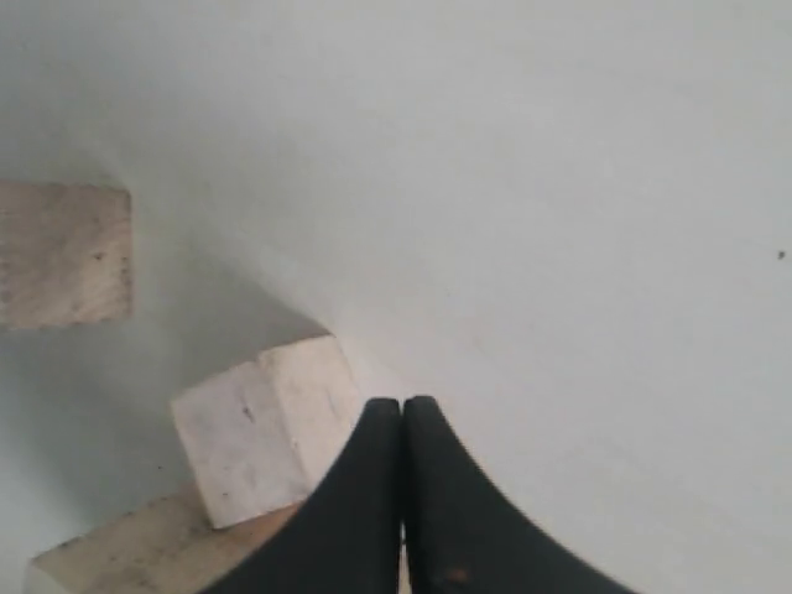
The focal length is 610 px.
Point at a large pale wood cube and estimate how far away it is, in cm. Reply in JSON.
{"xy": [163, 547], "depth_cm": 16.7}
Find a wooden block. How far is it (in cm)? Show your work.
Position in the image: (64, 234)
Endpoints: (65, 186), (65, 324)
Apparent size = 324 - 186 = 138 px
Actual size ~ 4.9 cm
Depth = focal length * actual size / apparent size = 610 * 4.9 / 138 = 21.7 cm
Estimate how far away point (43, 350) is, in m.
0.272
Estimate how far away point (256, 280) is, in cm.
21.4
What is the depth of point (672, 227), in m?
0.153
